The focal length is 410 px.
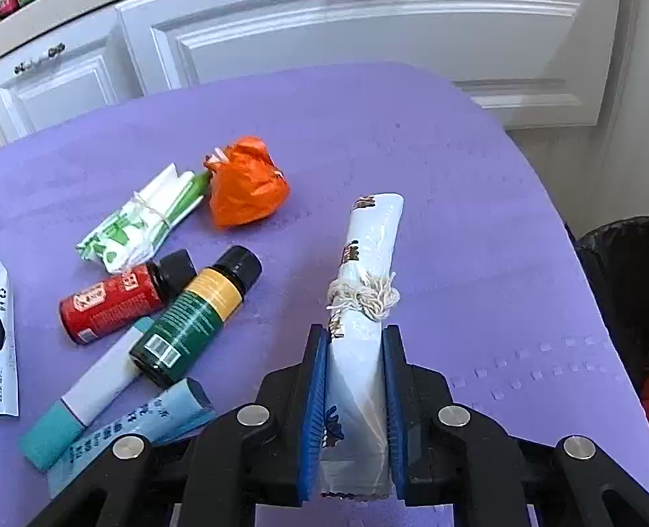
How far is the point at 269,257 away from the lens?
19.7cm

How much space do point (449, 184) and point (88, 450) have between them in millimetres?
217

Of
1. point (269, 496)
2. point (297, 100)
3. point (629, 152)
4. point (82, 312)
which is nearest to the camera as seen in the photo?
point (269, 496)

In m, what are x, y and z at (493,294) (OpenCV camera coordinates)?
(0.071, 0.014, 0.160)

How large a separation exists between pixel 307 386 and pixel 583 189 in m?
0.883

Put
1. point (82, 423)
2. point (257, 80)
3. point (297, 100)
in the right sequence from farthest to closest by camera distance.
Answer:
1. point (257, 80)
2. point (297, 100)
3. point (82, 423)

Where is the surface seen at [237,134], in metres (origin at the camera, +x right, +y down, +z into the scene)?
(-0.066, -0.096, 0.290)

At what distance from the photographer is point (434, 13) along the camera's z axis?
0.479 meters

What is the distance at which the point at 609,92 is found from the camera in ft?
1.829

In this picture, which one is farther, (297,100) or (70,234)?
(297,100)

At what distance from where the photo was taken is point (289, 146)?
0.266 meters

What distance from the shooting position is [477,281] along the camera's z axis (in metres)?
0.166

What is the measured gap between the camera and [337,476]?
94 mm

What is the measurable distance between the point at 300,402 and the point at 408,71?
1.119 feet

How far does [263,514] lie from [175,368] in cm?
6.3

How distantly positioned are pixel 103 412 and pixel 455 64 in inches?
23.87

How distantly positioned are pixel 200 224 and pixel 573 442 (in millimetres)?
206

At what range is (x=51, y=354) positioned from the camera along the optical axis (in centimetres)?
17.4

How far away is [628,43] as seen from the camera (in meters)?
0.468

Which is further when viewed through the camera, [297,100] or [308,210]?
[297,100]

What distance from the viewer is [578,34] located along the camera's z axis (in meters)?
0.478

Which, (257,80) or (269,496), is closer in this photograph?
(269,496)

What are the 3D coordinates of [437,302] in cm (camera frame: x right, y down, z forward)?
(4.6, 1.6, 16.3)
